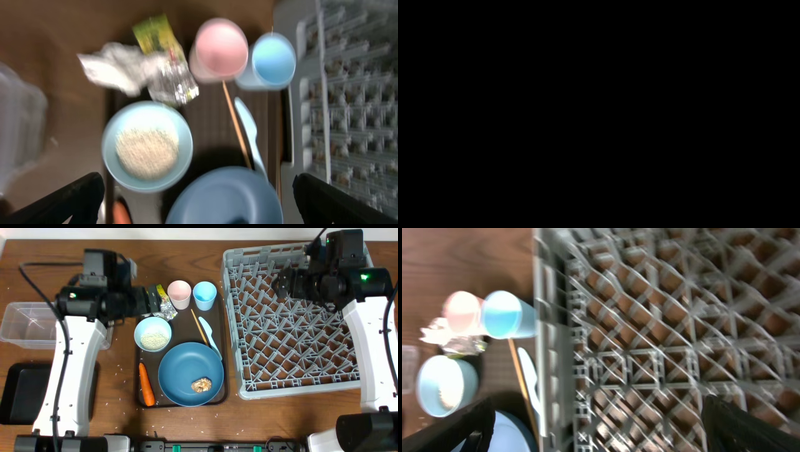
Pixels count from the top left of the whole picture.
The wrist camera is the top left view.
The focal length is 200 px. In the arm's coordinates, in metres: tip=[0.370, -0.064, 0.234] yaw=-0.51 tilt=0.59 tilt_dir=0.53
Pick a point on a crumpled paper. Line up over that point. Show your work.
Crumpled paper: pixel (115, 65)
Spot straight below the gripper: (152, 140)
Offset right in the image ≈ -0.055 m
Offset up in the image ≈ 0.108 m
Image right, in the arm's axes = (cos(yaw), sin(yaw)) = (cos(-0.51), sin(-0.51)) = (0.873, -0.488)
Image up, in the arm's axes = (-sin(yaw), cos(yaw)) = (0.488, 0.873)
Move = offset right × image right + offset up × image up = -0.055 × (0.873, -0.488) + 0.108 × (0.488, 0.873) = (0.005, 0.121) m
New position = tip + move = (0.370, -0.064) + (0.005, 0.121) = (0.375, 0.057) m
Distance to move = √(0.005² + 0.121²) = 0.121 m
Lined up before moving (within 0.02 m)? 0.121 ≥ 0.02, so no
